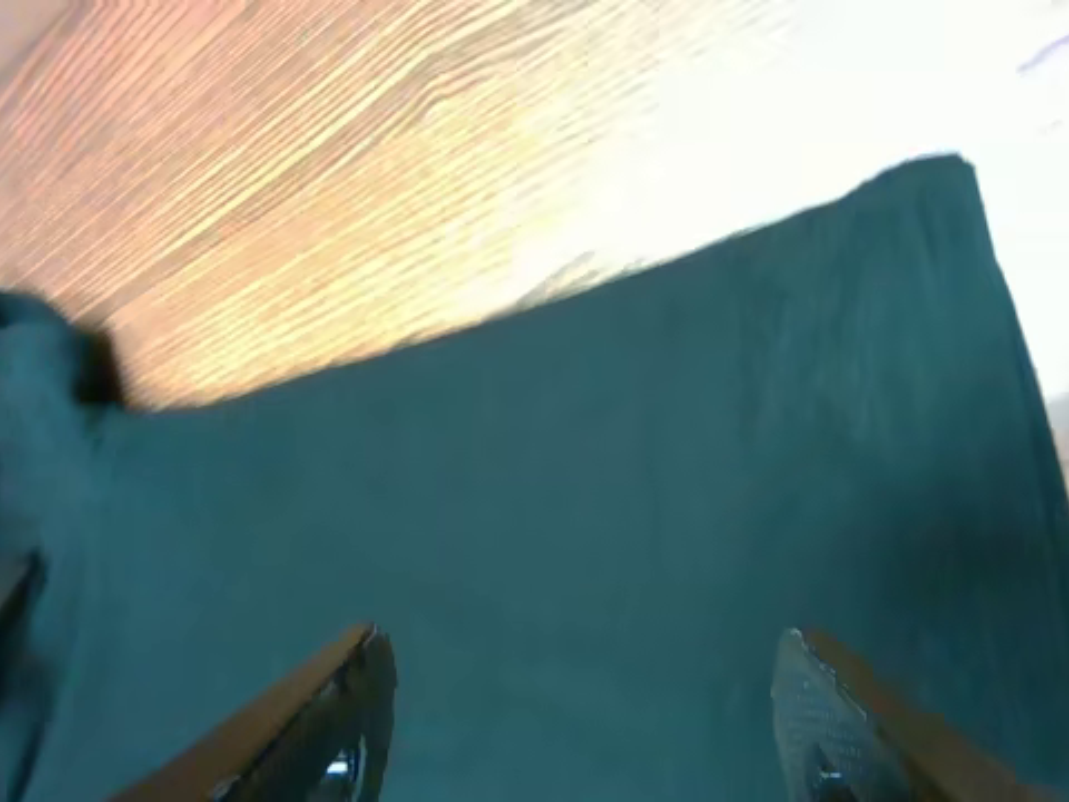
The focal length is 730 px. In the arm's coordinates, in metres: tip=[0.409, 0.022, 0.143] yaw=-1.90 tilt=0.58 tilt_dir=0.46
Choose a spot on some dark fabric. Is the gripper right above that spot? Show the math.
Dark fabric: pixel (718, 455)
Spot straight below the gripper: (781, 495)
Gap right in the image: about -0.021 m
Gap up in the image: about 0.012 m
Image right, in the arm's axes = (cos(yaw), sin(yaw)) = (cos(-1.90), sin(-1.90)) = (-0.323, -0.946)
Image up, in the arm's axes = (-sin(yaw), cos(yaw)) = (0.946, -0.323)
Move = gap right * image right + gap up * image up = -0.021 * (-0.323, -0.946) + 0.012 * (0.946, -0.323) = (0.018, 0.016) m
Target = tip + move = (0.409, 0.022) + (0.018, 0.016) = (0.427, 0.038) m
Distance to move = sqrt(0.018^2 + 0.016^2) = 0.024 m
Lined up (within 0.02 m)? 0.024 >= 0.02, so no
